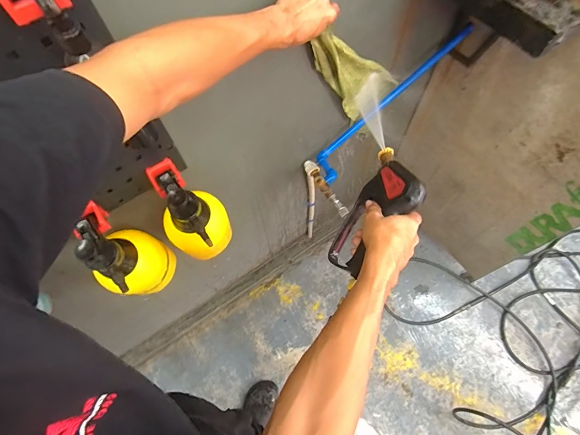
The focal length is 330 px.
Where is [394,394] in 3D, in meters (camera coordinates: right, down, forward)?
(0.438, 0.741, 1.374)

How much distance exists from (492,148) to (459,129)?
11.8 cm

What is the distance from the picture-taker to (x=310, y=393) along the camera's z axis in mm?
338

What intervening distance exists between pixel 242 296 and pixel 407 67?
1122mm

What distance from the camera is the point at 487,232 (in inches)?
49.38

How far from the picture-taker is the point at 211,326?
145.6 cm

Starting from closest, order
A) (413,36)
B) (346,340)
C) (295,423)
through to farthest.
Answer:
(295,423) → (346,340) → (413,36)

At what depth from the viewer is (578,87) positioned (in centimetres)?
73.8

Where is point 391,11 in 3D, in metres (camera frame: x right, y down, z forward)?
(0.219, -0.445, 0.709)

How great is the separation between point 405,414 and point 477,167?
1016mm

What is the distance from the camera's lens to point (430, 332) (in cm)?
146.5

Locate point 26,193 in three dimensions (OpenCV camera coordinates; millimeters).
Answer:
(-170, -16, 213)

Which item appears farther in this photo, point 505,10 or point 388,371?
point 388,371

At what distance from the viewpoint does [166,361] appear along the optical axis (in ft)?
4.543

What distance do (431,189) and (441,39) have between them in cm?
58.3

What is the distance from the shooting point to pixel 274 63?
588mm

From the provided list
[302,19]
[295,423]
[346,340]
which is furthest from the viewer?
[302,19]

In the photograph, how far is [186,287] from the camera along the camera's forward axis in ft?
3.983

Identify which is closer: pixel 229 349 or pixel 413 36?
pixel 413 36

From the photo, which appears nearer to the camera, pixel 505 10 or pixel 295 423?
pixel 295 423

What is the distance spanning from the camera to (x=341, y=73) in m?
0.699

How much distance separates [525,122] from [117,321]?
1354 millimetres

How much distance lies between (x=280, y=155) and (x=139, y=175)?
1.281ft
